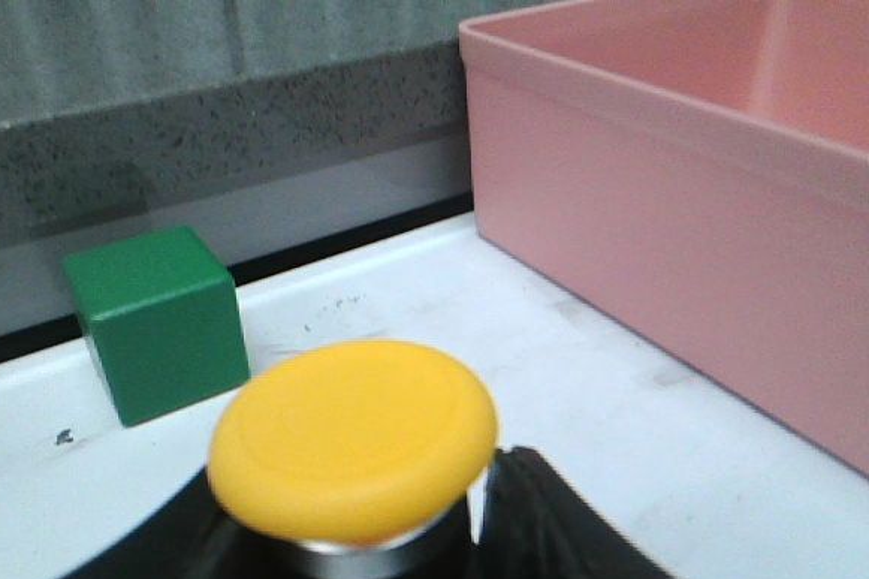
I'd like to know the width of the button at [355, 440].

36 millimetres

